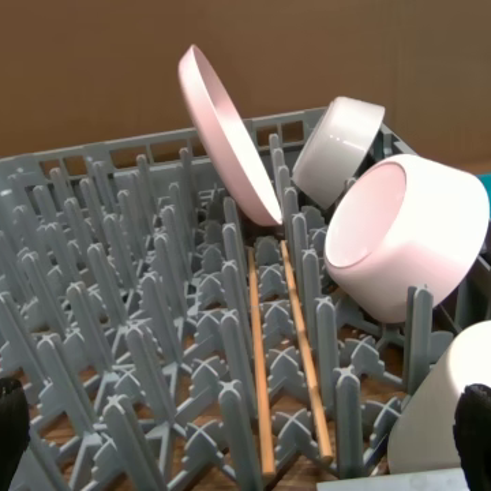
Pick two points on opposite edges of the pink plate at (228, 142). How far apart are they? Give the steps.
Real size ~ 16.0 cm
Edge pixels: (184, 56), (269, 225)
Size in pixels = sqrt((269 - 184)**2 + (225 - 56)**2) = 189 px
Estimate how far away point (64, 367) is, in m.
0.26
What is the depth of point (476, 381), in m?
0.17
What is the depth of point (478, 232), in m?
0.26
